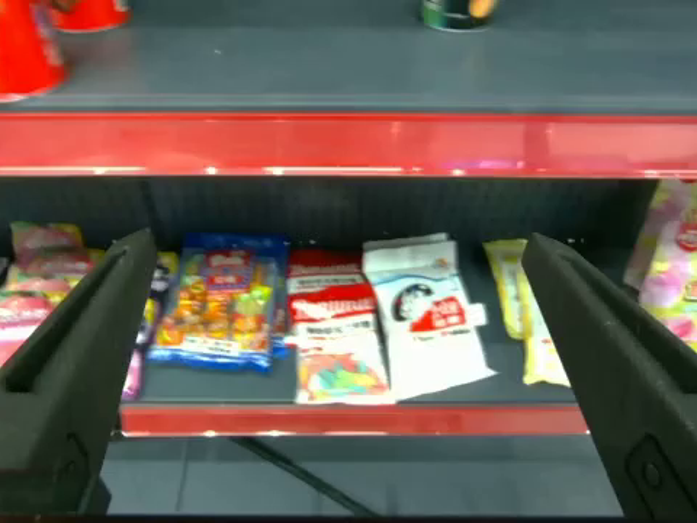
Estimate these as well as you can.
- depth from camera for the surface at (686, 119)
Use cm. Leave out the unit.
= 32.6
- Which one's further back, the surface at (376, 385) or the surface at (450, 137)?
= surface at (376, 385)
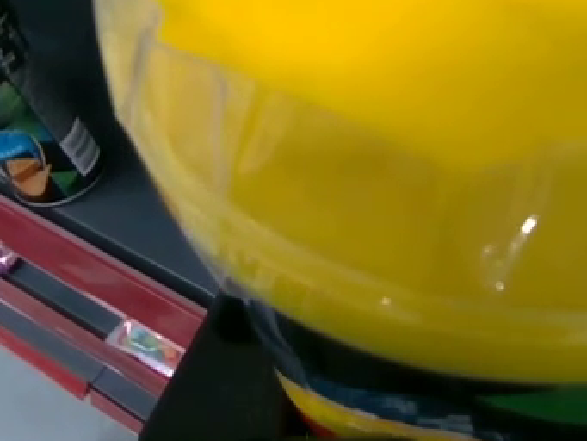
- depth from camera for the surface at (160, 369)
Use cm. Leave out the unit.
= 77.3
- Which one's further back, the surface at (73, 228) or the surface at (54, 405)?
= surface at (54, 405)
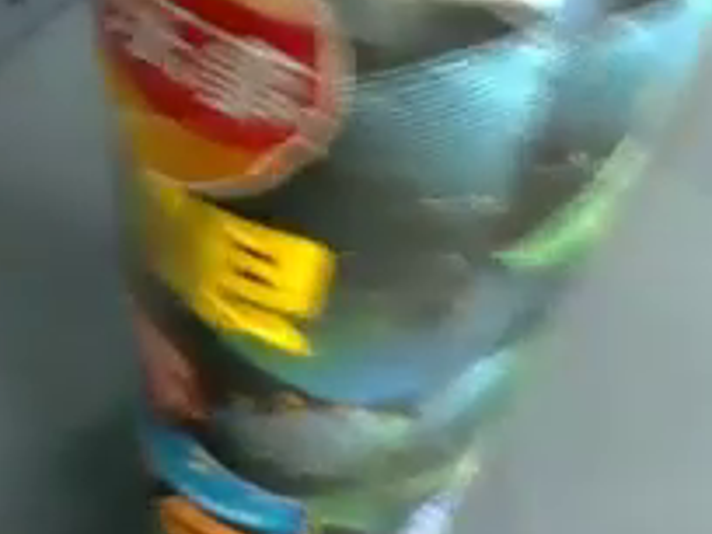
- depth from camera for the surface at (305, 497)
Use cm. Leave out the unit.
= 17.1
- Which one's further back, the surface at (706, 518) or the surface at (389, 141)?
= surface at (706, 518)
